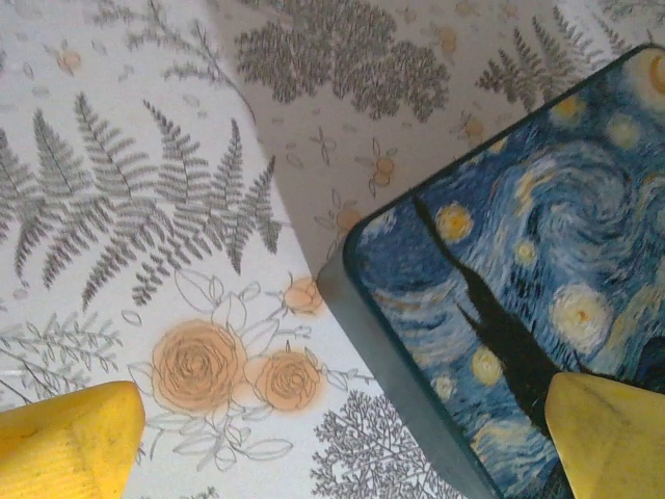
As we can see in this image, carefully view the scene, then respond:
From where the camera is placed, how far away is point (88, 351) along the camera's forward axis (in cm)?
17.3

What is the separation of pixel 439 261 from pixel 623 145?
3.69 inches

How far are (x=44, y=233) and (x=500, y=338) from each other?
0.193 m

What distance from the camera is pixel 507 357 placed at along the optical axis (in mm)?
129

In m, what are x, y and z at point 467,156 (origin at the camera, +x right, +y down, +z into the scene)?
(0.046, -0.033, 0.142)

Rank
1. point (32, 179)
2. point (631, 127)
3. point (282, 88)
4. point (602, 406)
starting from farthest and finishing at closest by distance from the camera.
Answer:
point (282, 88), point (32, 179), point (631, 127), point (602, 406)

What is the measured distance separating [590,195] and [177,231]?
17.4 cm

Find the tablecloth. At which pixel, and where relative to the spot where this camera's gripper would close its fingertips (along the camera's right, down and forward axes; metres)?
(156, 208), offset (-0.087, -0.054, 0.097)

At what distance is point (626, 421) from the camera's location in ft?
0.226

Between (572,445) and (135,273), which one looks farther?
(135,273)

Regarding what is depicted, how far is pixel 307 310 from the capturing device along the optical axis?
0.639 ft

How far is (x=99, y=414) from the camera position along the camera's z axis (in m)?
0.079

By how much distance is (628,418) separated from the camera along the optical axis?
0.069 metres

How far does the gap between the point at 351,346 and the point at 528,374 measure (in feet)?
0.281

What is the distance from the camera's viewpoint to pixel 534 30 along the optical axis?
0.257 metres

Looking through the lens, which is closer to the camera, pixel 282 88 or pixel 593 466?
pixel 593 466

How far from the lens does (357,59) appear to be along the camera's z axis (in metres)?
0.228

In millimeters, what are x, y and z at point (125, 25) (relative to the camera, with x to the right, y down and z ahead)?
(-108, -115, 205)
